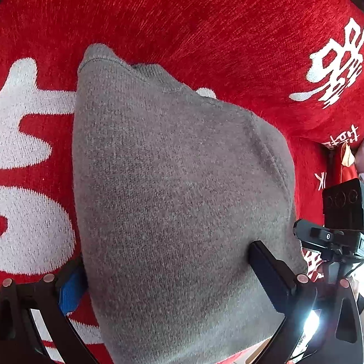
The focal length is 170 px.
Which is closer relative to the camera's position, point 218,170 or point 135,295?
point 135,295

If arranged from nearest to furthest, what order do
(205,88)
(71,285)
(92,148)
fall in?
(71,285)
(92,148)
(205,88)

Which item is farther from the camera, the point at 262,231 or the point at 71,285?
the point at 262,231

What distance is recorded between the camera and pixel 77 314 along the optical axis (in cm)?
8.9

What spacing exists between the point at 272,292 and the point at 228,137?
0.121 m

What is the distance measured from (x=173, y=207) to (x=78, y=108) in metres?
0.084

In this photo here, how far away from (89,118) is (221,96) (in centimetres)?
16.0

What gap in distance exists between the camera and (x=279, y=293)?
6.3 cm

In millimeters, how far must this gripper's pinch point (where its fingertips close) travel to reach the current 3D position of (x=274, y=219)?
87

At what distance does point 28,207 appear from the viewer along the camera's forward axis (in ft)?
0.288

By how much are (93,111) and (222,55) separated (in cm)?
11.7

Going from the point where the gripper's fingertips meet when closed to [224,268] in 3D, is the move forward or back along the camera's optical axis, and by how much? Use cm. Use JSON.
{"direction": "back", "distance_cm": 2.7}

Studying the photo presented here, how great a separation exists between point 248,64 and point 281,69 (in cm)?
3.9

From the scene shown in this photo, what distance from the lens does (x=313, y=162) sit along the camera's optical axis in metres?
0.362

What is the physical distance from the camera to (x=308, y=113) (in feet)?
0.694

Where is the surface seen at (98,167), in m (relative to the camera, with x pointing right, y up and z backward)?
(-0.044, 0.008, -0.083)

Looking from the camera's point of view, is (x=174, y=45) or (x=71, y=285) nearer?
(x=71, y=285)

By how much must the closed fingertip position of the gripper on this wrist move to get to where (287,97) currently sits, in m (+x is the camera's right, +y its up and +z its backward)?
(0.146, 0.154, -0.049)

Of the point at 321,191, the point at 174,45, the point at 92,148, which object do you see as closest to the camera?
the point at 92,148

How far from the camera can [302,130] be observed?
11.07 inches

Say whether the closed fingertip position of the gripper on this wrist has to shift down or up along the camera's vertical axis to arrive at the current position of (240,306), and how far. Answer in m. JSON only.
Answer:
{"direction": "down", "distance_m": 0.062}

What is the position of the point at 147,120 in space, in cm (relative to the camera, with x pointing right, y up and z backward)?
(-2.1, 3.8, -10.1)

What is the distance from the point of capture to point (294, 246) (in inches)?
5.65

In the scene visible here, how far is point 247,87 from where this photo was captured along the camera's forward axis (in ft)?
0.555

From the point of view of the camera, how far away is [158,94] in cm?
11.7

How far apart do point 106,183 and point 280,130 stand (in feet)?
1.023

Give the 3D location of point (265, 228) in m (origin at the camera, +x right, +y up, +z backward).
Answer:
(0.068, -0.037, -0.124)
